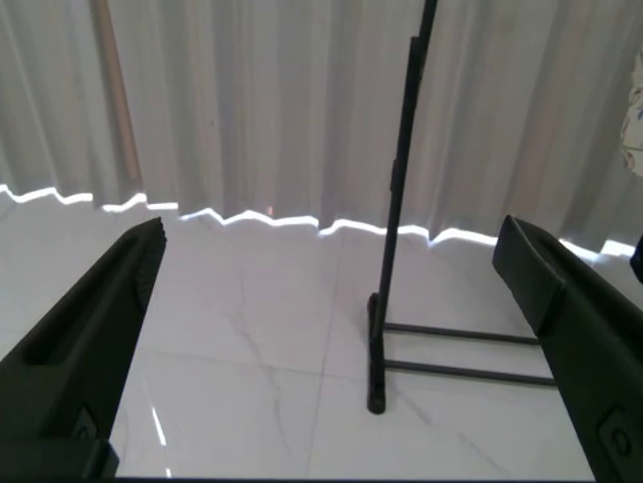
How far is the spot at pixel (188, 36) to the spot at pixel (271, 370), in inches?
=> approx 43.8 in
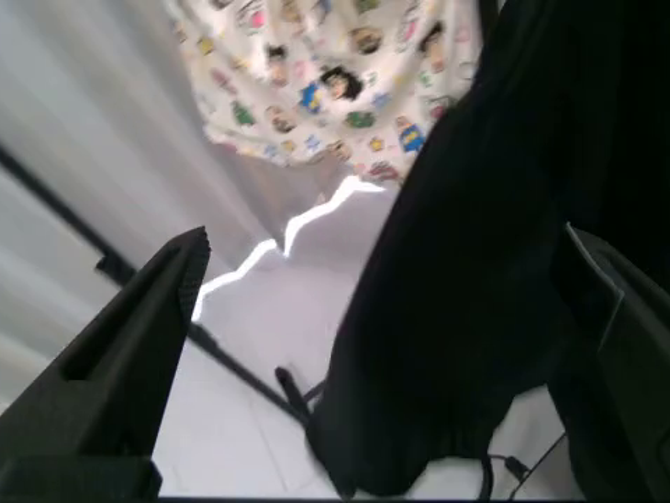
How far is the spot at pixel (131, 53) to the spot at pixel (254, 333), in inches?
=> approx 33.2 in
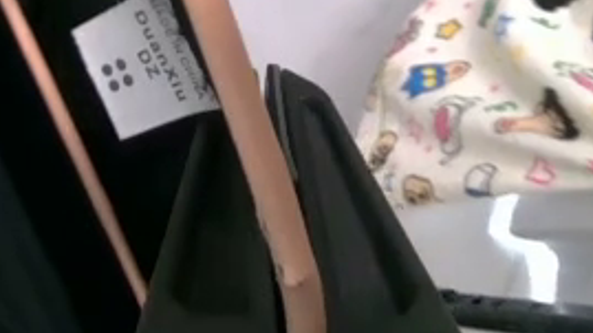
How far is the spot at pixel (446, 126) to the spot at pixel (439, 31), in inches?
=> approx 4.8 in
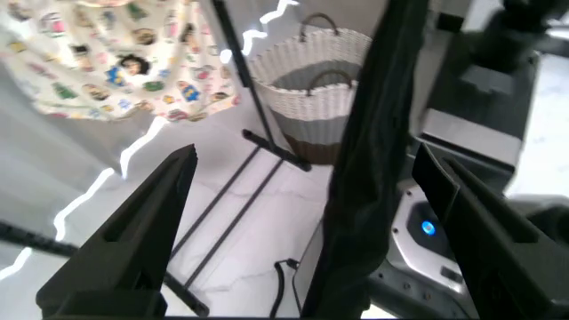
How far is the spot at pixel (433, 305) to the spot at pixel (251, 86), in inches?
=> approx 33.6 in
